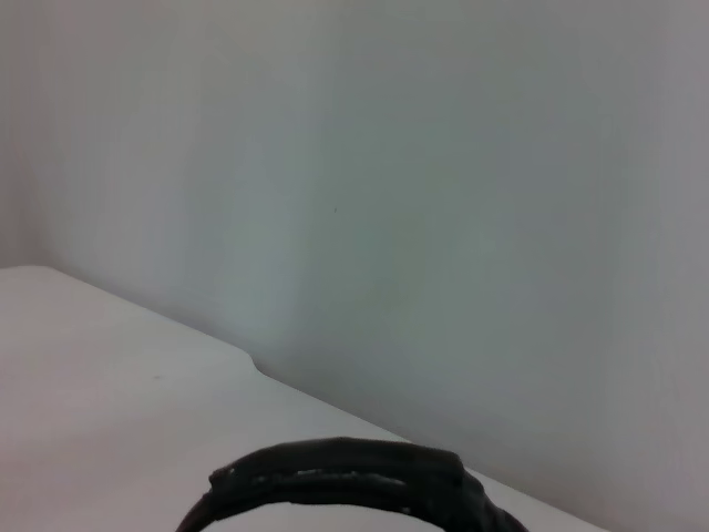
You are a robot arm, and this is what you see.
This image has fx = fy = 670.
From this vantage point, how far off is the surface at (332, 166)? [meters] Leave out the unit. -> 0.562
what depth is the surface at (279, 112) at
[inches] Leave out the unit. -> 23.3
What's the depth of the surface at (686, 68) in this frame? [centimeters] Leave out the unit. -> 38.7
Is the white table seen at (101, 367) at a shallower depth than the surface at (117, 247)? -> yes
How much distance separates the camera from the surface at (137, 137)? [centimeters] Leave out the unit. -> 72.5
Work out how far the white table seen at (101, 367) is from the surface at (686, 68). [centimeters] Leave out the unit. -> 50.3
